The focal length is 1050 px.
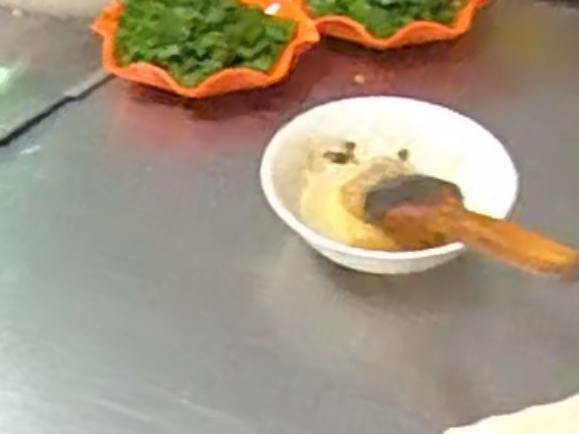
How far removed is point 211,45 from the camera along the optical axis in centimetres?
74.5

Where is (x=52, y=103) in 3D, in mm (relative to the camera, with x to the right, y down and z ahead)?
(-169, -81, 740)

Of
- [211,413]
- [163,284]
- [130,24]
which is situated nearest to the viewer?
[211,413]

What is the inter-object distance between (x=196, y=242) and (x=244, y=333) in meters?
0.078

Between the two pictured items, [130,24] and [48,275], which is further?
[130,24]

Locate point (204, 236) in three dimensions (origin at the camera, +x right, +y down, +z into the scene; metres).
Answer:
(-0.052, 0.012, 0.641)

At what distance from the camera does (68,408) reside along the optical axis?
541 mm

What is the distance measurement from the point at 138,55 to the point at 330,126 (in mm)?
170

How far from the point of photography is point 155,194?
67.1 centimetres

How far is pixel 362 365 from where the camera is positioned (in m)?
0.561

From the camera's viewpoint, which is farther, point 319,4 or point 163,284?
point 319,4

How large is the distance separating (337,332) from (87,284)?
15.2cm

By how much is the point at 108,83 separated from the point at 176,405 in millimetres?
290

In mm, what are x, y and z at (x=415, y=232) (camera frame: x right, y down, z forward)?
(70, 9, 585)

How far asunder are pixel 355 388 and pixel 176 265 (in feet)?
0.461

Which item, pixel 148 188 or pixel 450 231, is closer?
pixel 450 231

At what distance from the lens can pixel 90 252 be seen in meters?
0.636

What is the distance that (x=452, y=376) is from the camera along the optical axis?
54.7cm

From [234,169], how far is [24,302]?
163 millimetres

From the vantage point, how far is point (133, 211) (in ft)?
2.168

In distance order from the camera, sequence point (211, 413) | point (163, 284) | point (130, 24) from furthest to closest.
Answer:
1. point (130, 24)
2. point (163, 284)
3. point (211, 413)

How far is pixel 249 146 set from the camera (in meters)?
0.704

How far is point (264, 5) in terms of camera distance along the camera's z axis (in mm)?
812
